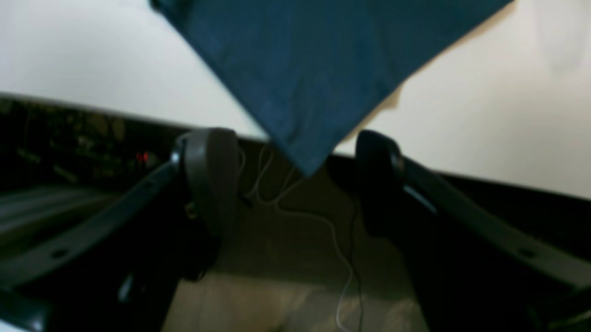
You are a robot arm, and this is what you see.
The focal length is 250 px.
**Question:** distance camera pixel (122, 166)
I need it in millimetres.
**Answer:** 741 mm

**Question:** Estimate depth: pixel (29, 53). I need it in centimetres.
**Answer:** 15.5 cm

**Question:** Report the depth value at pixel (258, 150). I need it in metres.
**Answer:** 0.907 m

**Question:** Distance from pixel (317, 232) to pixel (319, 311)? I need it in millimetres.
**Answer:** 321 mm

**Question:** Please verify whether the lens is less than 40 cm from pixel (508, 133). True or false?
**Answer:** true

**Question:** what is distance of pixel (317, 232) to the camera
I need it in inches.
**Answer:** 37.8 in

